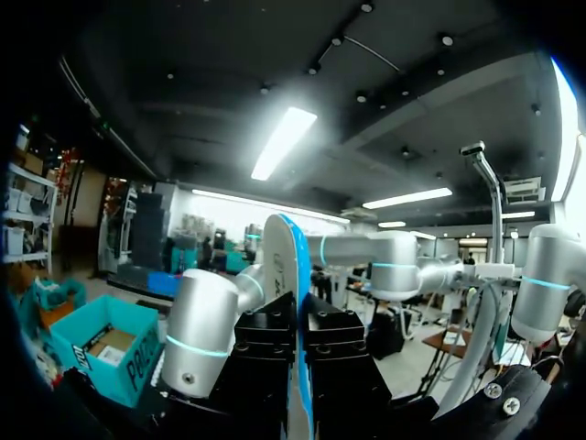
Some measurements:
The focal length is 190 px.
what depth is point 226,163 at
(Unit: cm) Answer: 475.3 cm
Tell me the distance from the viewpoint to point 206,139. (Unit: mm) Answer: 3590 mm
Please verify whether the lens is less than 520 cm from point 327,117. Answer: yes
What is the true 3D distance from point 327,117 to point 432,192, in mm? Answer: 2404 mm
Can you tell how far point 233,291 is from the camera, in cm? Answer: 27.2 cm
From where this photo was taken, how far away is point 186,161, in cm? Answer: 475.2 cm
